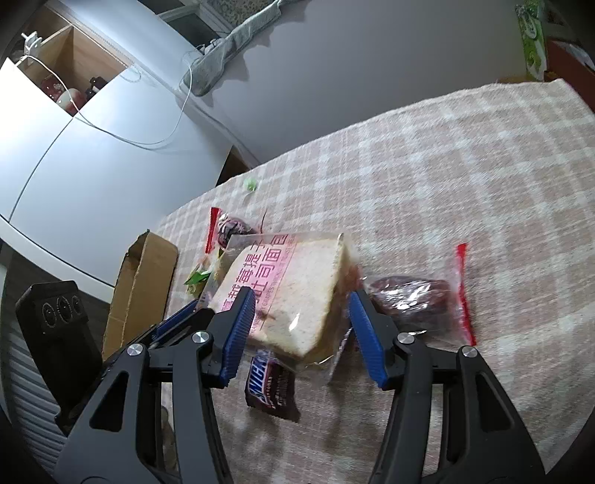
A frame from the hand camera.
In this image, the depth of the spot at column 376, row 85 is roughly 0.523 m.
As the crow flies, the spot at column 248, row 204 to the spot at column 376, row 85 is 0.536 m.
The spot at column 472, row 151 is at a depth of 0.138 m.
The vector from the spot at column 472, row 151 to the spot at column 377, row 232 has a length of 0.110 m.
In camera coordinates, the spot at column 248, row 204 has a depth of 0.283 m.
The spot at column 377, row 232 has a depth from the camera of 0.164 m.
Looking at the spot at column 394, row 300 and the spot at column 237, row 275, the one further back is the spot at column 237, row 275.
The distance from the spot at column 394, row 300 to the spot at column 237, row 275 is 0.107 m.
